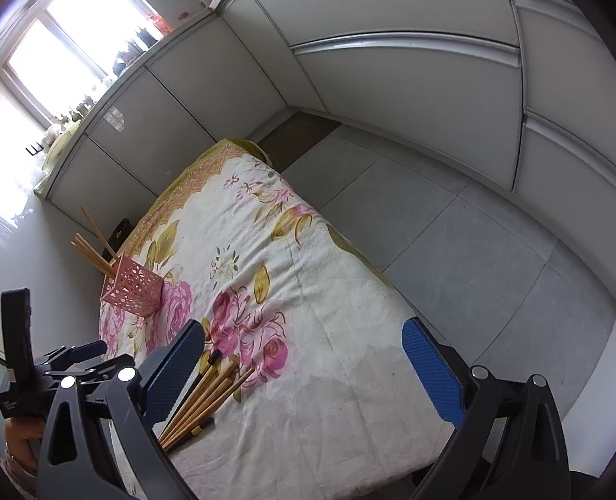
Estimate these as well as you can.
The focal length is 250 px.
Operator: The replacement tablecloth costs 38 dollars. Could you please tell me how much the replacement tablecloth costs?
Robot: It costs 38 dollars.
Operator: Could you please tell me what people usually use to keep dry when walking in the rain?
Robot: People usually use an umbrella or a raincoat.
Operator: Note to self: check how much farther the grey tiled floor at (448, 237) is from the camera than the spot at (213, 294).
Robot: The grey tiled floor at (448, 237) is 0.199 metres farther back.
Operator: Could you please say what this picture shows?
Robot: A gripper is held over a table with a floral cloth, on which there are some thin sticks and a pink basket-like holder.
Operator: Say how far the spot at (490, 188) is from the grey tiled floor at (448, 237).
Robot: It's about 0.203 metres.
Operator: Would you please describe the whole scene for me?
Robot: A table covered with a white cloth printed with pink flowers stands in a room with a grey tiled floor and pale cabinets. On the cloth are a bundle of thin brown and black sticks and a pink holder with more sticks in it. The dark jaws of a gripper with blue pads are at the bottom of the view, and bright light comes through a window at the upper left.
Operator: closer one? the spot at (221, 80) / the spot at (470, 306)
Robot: The spot at (470, 306) is nearer.
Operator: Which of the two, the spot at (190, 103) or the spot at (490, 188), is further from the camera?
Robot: The farther one is the spot at (190, 103).
